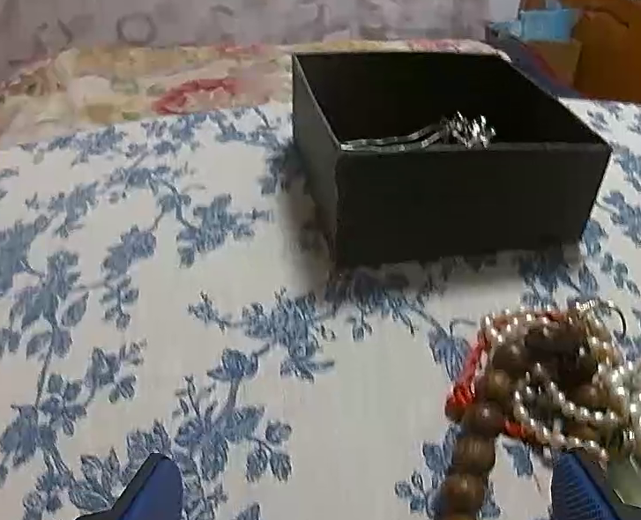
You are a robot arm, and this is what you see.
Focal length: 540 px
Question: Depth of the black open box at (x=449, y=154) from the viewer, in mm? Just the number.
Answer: 204

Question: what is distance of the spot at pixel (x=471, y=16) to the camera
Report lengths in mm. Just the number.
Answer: 2091

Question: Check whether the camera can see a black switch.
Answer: no

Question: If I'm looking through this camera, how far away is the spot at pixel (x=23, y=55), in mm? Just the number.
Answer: 1801

